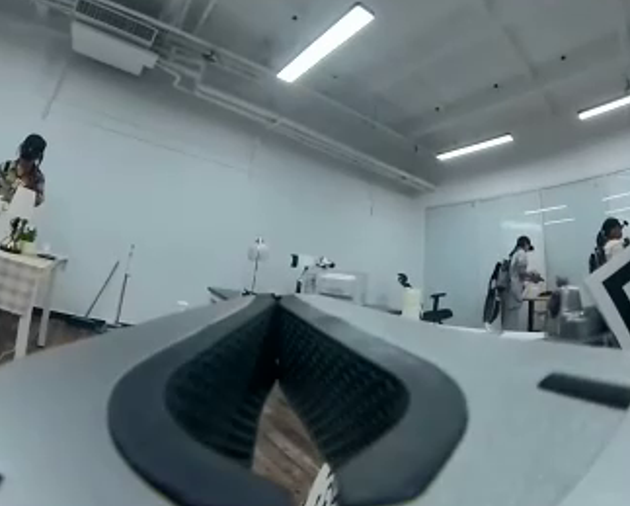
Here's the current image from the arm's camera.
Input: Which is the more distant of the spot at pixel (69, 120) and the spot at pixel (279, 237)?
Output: The spot at pixel (279, 237)
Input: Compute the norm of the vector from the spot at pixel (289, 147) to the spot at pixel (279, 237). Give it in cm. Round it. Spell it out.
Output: One hundred thirty-seven centimetres
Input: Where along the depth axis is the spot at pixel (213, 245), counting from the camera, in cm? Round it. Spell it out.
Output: Three hundred fifty-four centimetres
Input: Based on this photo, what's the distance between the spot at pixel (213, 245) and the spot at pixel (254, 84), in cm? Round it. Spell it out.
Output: Two hundred twenty-eight centimetres
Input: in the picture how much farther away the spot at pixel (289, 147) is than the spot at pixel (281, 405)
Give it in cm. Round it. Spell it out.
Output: Two hundred eleven centimetres
